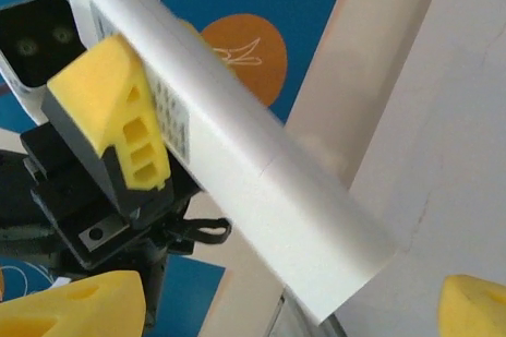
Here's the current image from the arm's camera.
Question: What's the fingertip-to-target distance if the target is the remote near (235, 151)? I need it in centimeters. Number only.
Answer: 4.5

